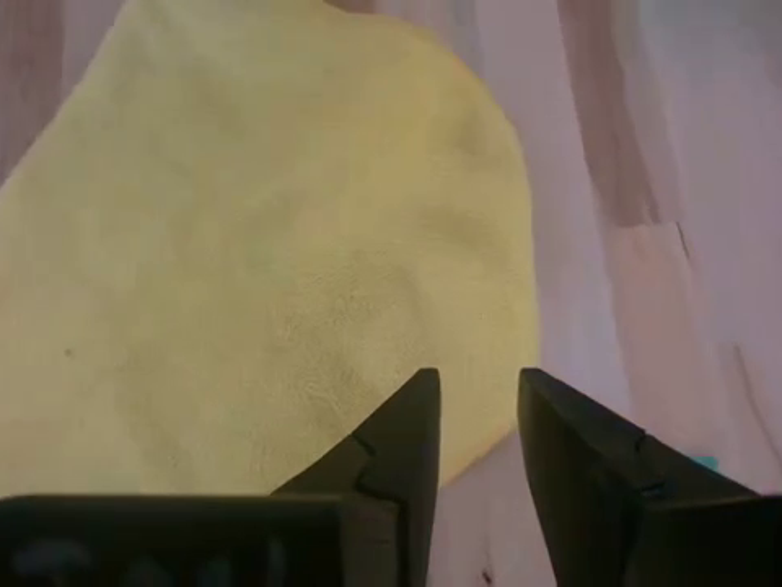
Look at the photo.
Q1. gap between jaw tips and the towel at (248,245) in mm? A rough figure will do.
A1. The fingertips are 177 millimetres from the towel at (248,245).

